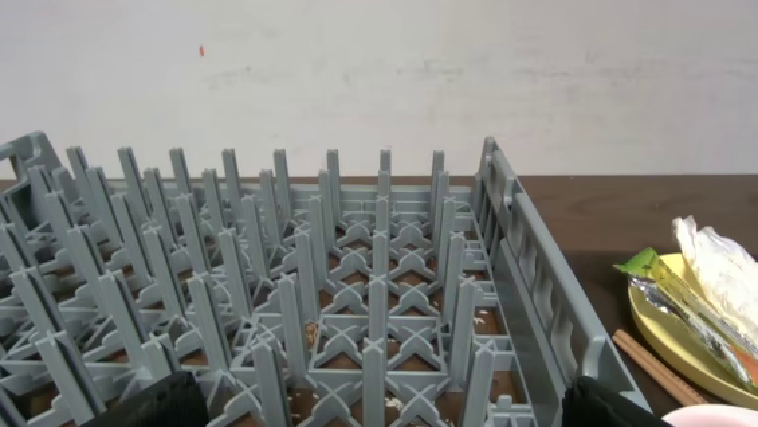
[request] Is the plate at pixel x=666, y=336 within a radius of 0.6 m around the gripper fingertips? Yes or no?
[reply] yes
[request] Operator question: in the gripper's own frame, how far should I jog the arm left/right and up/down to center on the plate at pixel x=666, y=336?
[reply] right: 0.211 m, down: 0.134 m
